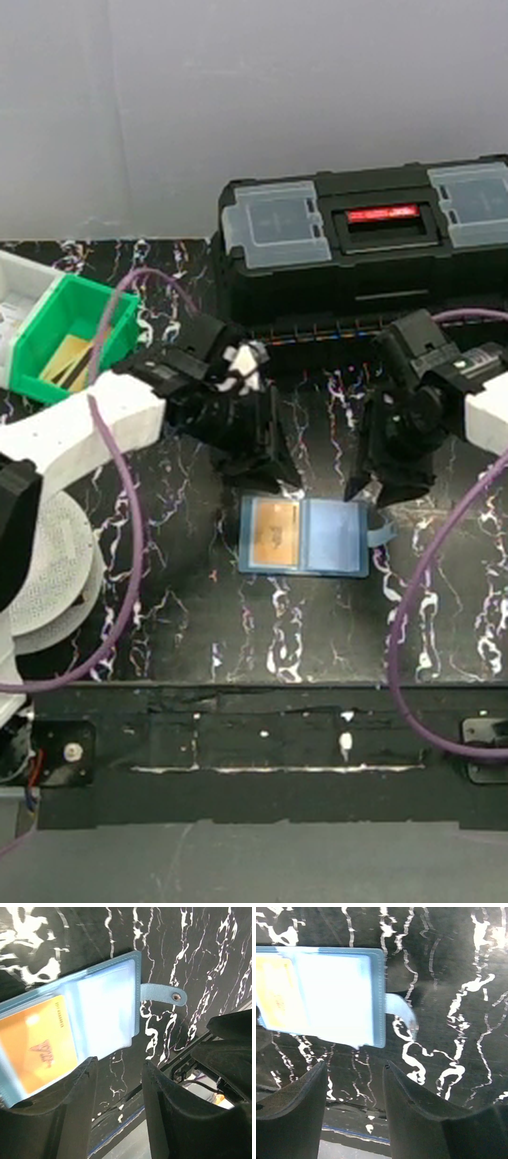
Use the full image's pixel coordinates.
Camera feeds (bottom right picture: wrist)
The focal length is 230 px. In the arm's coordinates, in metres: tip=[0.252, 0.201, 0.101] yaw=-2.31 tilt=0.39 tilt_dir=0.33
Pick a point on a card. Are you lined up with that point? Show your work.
Card: at (273, 991)
Where the gripper would land: (384, 1003)
Error right in the image ≈ -0.117 m
Error up in the image ≈ -0.007 m (measured parallel to the ground, though from here the point appears above the landing spot)
Image right, in the arm's axes = (cos(yaw), sin(yaw)) = (cos(-2.31), sin(-2.31)) = (-0.674, -0.739)
Image up, in the arm's axes = (-sin(yaw), cos(yaw)) = (0.739, -0.674)
Move = error right × image right + error up × image up = -0.117 × (-0.674, -0.739) + (-0.007) × (0.739, -0.674) = (0.074, 0.091) m
New position = tip + move = (0.252, 0.201) + (0.074, 0.091) = (0.326, 0.292) m
Length of the move = √(0.074² + 0.091²) = 0.117 m
Lined up (within 0.02 m)? 0.117 ≥ 0.02, so no
